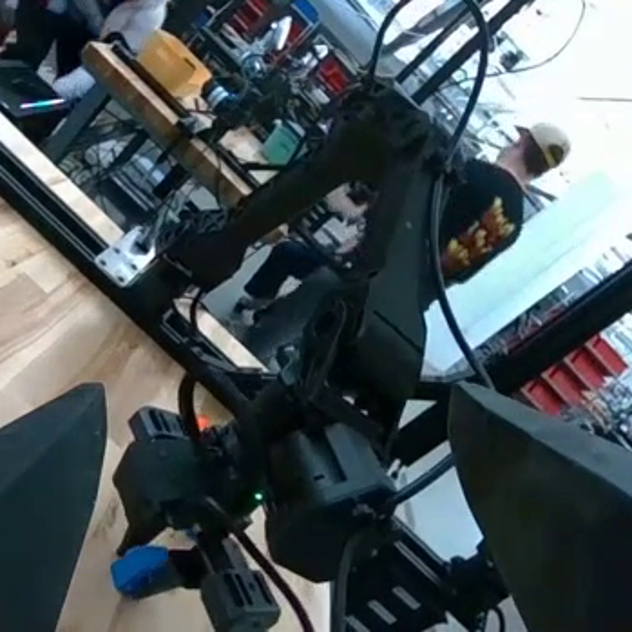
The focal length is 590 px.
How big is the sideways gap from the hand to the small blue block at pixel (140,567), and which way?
3.0 in to the left.
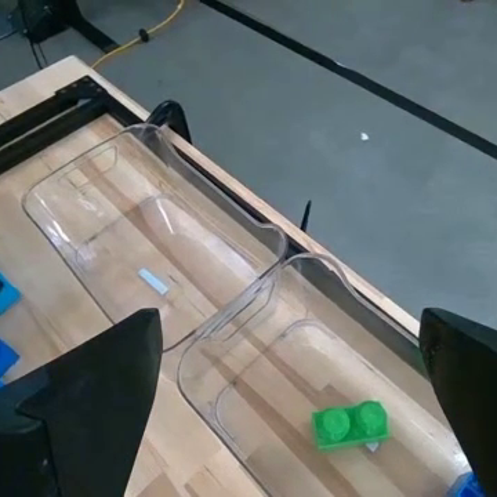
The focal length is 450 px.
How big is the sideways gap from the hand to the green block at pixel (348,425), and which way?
2.7 in to the right.
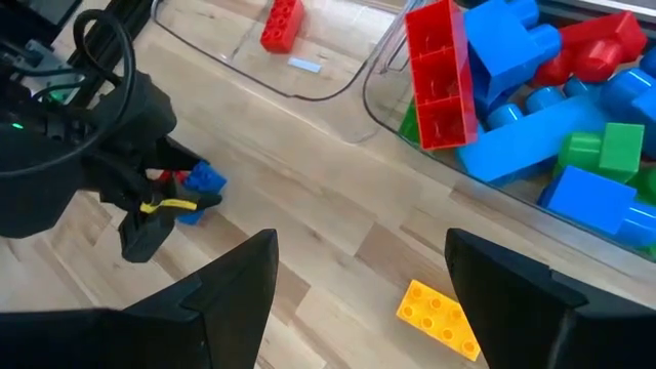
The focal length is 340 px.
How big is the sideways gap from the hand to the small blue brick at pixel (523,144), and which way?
5.3 in to the right.
